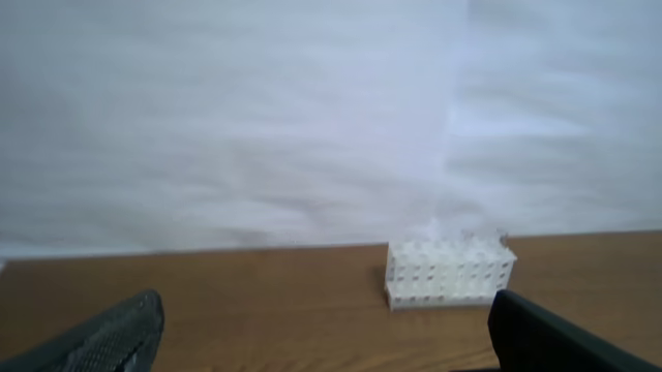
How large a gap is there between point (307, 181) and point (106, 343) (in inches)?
21.14

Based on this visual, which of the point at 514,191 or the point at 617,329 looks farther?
the point at 514,191

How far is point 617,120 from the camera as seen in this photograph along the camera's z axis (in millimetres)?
612

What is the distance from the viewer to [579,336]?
7.0cm

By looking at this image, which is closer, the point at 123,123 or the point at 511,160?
the point at 123,123

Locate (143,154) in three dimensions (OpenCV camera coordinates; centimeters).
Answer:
(-30.4, -5.5, 55.8)

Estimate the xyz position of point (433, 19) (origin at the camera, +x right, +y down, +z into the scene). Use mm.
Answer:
(167, -257, 509)

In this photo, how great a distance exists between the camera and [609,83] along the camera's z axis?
0.580m

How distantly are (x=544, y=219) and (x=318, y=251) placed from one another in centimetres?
47.7

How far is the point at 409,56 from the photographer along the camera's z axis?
529 mm

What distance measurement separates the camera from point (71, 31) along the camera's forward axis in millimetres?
472

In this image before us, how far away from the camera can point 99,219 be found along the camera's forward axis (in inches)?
23.64

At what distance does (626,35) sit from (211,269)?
804mm

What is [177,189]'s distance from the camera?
590mm

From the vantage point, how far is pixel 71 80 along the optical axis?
19.65 inches

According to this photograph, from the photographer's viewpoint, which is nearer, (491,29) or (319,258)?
(491,29)

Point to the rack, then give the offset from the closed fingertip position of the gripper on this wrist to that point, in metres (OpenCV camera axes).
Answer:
(450, 273), offset (0.185, 0.091, 0.395)

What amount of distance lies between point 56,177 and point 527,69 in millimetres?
812
